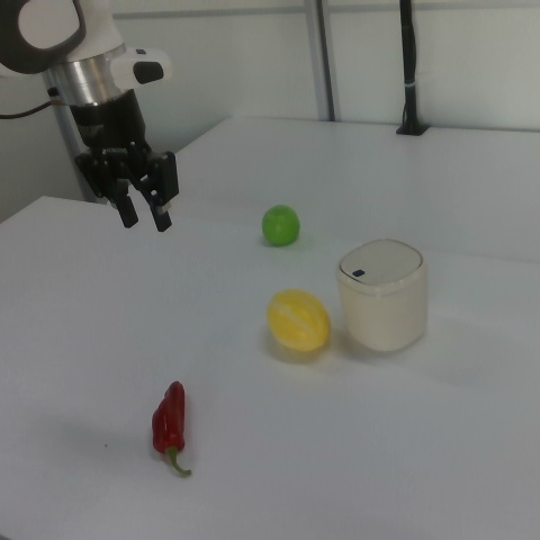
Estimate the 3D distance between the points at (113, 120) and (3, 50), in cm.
15.4
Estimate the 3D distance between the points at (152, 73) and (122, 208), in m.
0.189
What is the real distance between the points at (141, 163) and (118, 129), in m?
0.049
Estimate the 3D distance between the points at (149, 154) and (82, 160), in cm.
10.3
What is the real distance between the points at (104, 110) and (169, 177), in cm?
10.5
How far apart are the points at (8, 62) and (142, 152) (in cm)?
19.0
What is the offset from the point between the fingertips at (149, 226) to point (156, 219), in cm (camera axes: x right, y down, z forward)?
1.7, -0.6, -3.1
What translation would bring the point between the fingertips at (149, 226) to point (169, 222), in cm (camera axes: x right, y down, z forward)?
3.1, -0.4, -2.2
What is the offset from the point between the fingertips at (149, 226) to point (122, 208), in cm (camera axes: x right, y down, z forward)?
-3.2, -2.2, -1.0
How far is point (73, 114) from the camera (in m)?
0.776
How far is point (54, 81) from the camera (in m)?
0.751
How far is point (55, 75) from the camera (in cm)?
74.1
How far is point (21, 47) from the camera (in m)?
0.637
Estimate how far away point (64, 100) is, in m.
0.759
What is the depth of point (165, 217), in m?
0.854
